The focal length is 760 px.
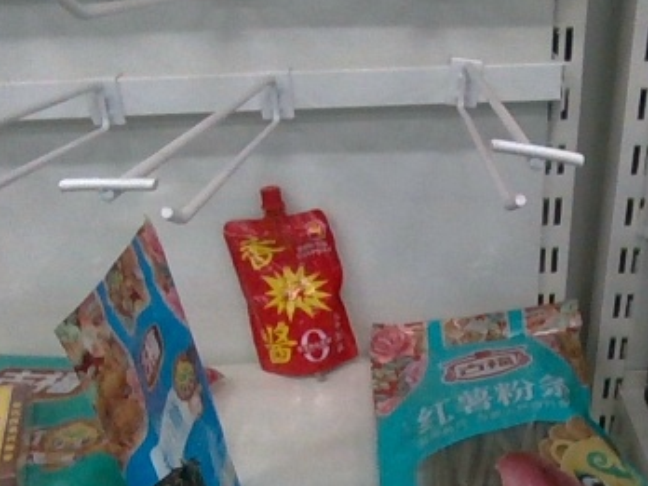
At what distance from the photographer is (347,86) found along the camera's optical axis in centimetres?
61.3

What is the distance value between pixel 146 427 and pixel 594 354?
494 mm

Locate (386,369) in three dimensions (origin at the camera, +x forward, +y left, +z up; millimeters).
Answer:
(680, -56, -116)

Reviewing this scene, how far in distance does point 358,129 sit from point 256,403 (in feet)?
0.848

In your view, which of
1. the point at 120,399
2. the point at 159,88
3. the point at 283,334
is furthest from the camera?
the point at 283,334

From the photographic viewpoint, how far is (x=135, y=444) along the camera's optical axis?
406 mm

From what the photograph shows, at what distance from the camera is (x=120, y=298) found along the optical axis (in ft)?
1.404

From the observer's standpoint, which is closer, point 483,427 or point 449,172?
point 483,427

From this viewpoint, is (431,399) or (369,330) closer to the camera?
(431,399)

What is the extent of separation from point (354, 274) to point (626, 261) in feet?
0.851

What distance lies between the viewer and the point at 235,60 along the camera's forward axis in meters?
0.625

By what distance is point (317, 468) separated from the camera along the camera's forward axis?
589mm

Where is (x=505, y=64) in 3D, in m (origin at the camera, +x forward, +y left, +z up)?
(0.619, -0.148, 0.146)

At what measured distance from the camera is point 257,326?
711 millimetres

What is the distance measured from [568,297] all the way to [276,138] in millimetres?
324

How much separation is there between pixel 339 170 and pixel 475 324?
0.191 m

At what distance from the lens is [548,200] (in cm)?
67.7

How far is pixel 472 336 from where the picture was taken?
69.0cm

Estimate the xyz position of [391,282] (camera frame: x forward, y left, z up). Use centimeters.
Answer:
(70.9, -6.4, -3.7)

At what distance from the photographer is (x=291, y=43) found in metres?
0.619

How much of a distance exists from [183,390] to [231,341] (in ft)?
0.866

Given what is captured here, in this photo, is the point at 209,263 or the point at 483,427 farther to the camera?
the point at 209,263

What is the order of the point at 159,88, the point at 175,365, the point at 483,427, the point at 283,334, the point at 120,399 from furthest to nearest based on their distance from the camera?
the point at 283,334
the point at 159,88
the point at 483,427
the point at 175,365
the point at 120,399
